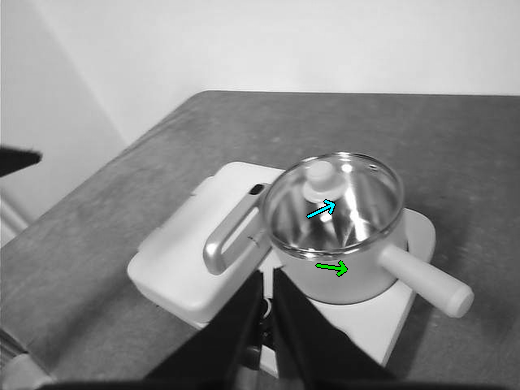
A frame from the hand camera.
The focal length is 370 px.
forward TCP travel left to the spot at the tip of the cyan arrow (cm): 26
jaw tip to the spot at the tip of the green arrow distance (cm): 26
